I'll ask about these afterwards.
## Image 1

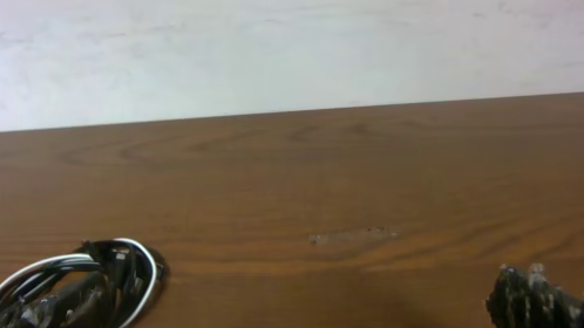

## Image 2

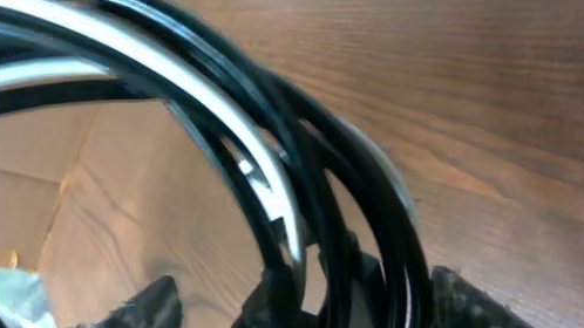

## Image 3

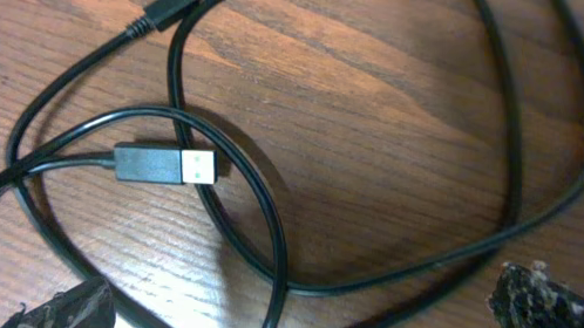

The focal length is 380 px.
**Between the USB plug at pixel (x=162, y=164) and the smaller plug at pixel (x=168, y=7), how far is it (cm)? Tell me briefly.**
About 6.5 cm.

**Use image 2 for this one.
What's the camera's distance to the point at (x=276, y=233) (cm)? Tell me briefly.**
Somewhere near 10.2 cm.

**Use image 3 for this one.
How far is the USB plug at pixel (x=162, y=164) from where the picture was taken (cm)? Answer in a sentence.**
It's about 13.8 cm away.

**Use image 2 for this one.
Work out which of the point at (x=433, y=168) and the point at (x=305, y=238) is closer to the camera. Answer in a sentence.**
It's the point at (x=305, y=238).

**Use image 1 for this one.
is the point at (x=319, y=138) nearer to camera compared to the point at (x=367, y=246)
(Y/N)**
N.

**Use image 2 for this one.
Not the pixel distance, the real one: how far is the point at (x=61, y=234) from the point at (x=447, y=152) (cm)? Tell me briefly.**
Roughly 79.6 cm in a straight line.

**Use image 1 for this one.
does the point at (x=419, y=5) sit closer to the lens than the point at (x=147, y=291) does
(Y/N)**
N.

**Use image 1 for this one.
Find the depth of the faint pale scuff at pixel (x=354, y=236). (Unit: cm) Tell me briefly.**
About 35.7 cm from the camera.

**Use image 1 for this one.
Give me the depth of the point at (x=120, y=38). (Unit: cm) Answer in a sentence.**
The depth is 56.0 cm.

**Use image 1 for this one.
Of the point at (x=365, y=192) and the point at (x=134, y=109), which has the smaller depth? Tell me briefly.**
The point at (x=365, y=192), by the look of it.

